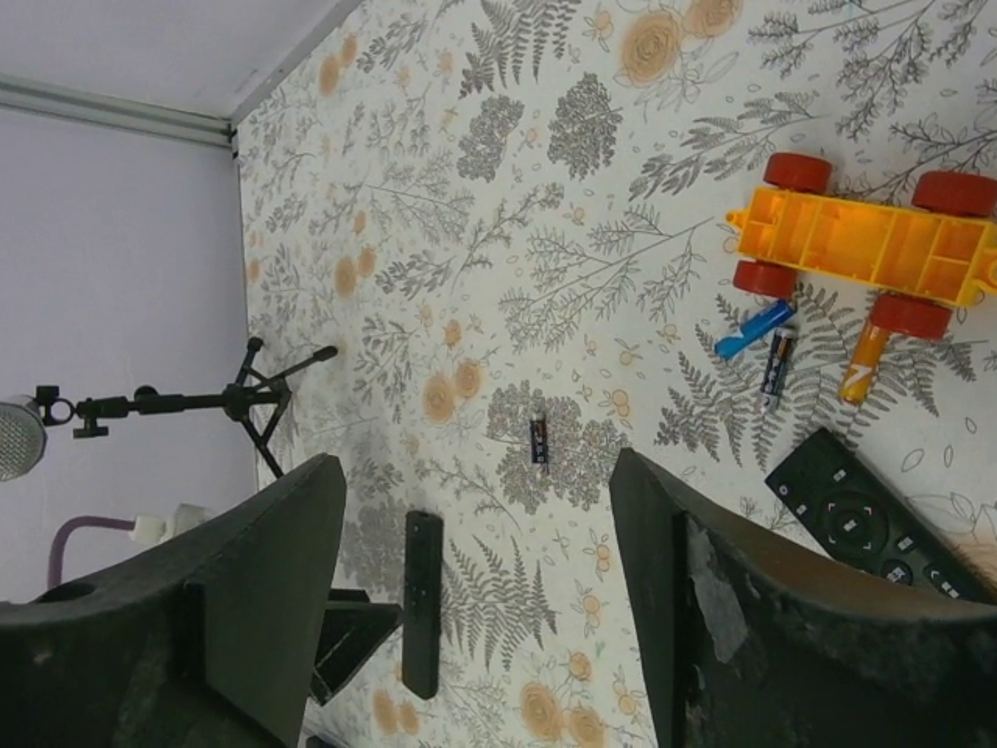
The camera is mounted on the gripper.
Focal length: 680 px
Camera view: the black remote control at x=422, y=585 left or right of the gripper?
Left
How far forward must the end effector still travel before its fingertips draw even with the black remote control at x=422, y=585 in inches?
~5.6 inches
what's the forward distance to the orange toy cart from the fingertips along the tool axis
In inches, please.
~4.9 inches
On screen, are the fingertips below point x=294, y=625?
No
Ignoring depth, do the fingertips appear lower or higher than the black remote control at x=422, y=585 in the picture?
Higher
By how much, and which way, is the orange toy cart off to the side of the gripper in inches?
Right by 6.7 inches
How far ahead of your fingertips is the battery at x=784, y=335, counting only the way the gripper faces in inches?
~5.4 inches
